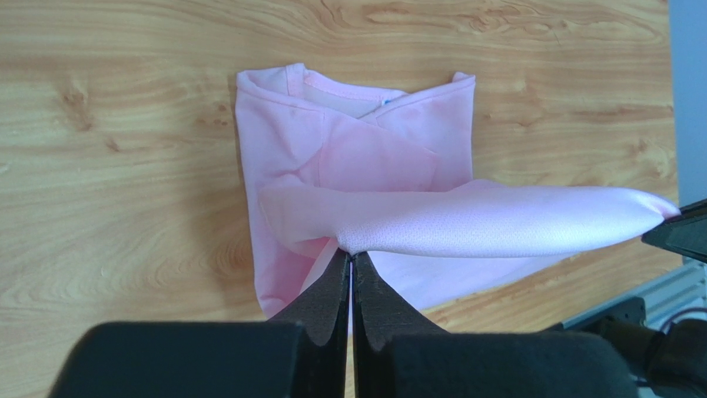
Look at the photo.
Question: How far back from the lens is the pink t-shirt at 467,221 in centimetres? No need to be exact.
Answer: The pink t-shirt at 467,221 sits about 15cm away.

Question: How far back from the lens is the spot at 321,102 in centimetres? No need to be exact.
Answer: The spot at 321,102 sits about 32cm away.

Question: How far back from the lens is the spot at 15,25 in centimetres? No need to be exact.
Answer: The spot at 15,25 sits about 23cm away.

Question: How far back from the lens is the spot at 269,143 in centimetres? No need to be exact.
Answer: The spot at 269,143 sits about 30cm away.

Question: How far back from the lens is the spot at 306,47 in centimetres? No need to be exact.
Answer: The spot at 306,47 sits about 32cm away.

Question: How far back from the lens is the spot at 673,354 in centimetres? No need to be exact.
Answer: The spot at 673,354 sits about 40cm away.

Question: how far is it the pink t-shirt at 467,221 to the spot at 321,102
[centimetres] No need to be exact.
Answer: Just about 20cm.

